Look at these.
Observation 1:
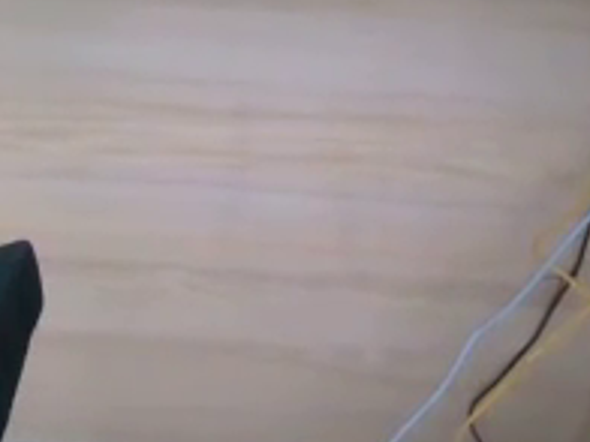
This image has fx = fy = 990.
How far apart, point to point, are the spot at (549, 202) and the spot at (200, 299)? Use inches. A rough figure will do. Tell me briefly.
Somewhere around 14 inches.
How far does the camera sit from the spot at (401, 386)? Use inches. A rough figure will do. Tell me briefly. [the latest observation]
44 inches from the camera.
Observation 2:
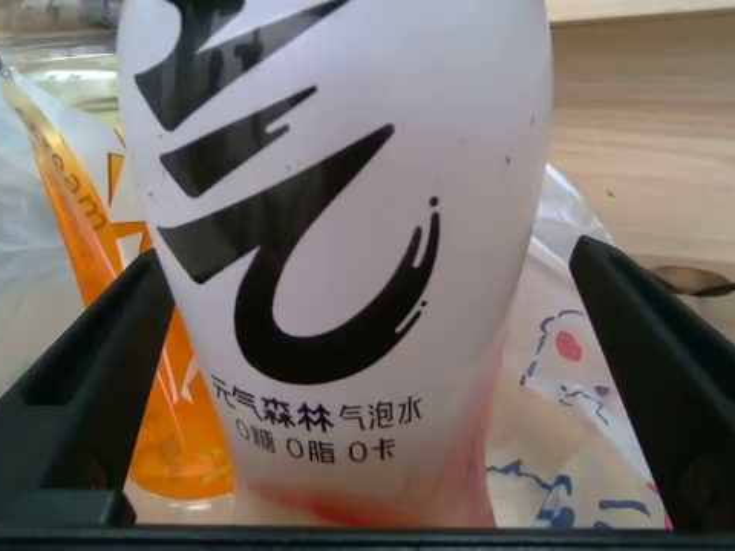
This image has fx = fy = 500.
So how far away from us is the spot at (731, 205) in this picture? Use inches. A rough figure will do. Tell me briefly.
It's about 13 inches away.
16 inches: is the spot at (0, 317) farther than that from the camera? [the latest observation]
nope
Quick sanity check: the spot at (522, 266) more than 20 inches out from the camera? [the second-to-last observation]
yep
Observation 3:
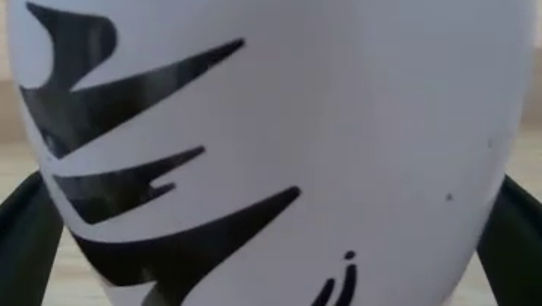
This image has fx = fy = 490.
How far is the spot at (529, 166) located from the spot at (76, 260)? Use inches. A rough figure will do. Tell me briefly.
Somewhere around 10 inches.
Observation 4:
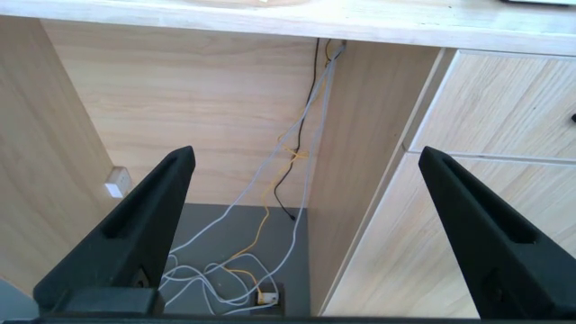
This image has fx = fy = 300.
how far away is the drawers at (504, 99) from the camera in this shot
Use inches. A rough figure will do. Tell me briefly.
Its depth is about 11 inches.
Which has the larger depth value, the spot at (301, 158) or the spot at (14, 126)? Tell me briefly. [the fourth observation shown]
That would be the spot at (301, 158).
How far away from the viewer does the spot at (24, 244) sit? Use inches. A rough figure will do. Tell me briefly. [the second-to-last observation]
Close to 3 inches.
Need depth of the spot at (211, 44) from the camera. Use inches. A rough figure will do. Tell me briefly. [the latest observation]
Approximately 30 inches.
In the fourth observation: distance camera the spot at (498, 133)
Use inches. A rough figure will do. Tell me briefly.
Approximately 13 inches.
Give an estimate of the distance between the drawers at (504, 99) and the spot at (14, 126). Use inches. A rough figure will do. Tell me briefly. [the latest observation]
roughly 36 inches
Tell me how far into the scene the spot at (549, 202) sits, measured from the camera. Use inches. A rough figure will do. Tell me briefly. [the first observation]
That's 37 inches.
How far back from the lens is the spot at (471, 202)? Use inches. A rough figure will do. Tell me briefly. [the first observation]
The camera is 38 inches from the spot at (471, 202).
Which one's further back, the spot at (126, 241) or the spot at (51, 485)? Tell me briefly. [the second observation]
I think the spot at (126, 241).
